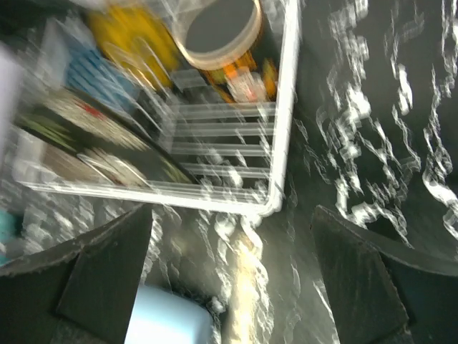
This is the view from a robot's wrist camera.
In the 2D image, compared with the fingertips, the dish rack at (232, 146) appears higher.
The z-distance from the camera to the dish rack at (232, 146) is 16.5 inches.
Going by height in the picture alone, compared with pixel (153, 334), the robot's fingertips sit higher.
